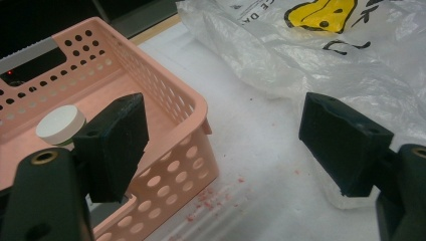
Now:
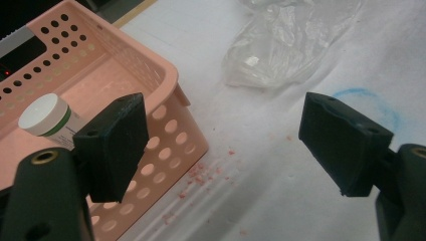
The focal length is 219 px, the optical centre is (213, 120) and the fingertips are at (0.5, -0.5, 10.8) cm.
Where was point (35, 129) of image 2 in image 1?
[52, 138]
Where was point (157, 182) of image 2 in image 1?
[169, 203]
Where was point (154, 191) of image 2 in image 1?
[164, 212]
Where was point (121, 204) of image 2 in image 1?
[132, 223]
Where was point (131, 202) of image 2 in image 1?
[142, 221]
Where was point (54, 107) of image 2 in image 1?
[73, 119]
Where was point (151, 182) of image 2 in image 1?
[164, 203]
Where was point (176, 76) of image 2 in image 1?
[206, 109]
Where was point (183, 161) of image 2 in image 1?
[195, 184]
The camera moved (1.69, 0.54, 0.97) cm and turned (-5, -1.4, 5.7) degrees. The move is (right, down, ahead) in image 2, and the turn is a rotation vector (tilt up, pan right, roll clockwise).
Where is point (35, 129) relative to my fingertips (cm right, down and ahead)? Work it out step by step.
Same point in image 1: (52, 138)
Lens distortion: small
Corrected for the turn = (52, 138) rotated by (5, 1.4, -5.7) degrees = (63, 134)
Disparity in x = 63 - 35 = 28 px
Pixels from centre = 63 - 213 = -150 px
Depth = (focal length * move right - pixels from centre * move ahead) / disparity = (219 * 1.69 - (-150) * 0.97) / 28 = (370.11 - (-145.5)) / 28 = 515.61 / 28 = 18.4 cm
Right of the camera ≈ -15.1 cm
Down from the camera ≈ 0.7 cm
Offset = (right, down, depth) - fingertips = (-15.1, 0.7, 18.4) - (0.5, -0.5, 10.8) = (-15.6, 1.2, 7.6) cm
Would the fingertips close on that exact spot? no
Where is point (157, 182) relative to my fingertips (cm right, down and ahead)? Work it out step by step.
Same point in image 1: (169, 203)
Lens distortion: small
Corrected for the turn = (169, 203) rotated by (5, 1.4, -5.7) degrees = (183, 185)
Disparity in x = 183 - 157 = 26 px
Pixels from centre = 183 - 213 = -30 px
Depth = (focal length * move right - pixels from centre * move ahead) / disparity = (219 * 1.69 - (-30) * 0.97) / 26 = (370.11 - (-29.1)) / 26 = 399.21 / 26 = 15.4 cm
Right of the camera = (x - centre x) * depth / focal length = (157 - 213) * 15.4 / 219 = -3.9 cm
Down from the camera = (y - centre y) * depth / focal length = (182 - 120) * 15.4 / 219 = 4.4 cm
Offset = (right, down, depth) - fingertips = (-3.9, 4.4, 15.4) - (0.5, -0.5, 10.8) = (-4.4, 4.9, 4.6) cm
Would the fingertips close on that exact spot? no
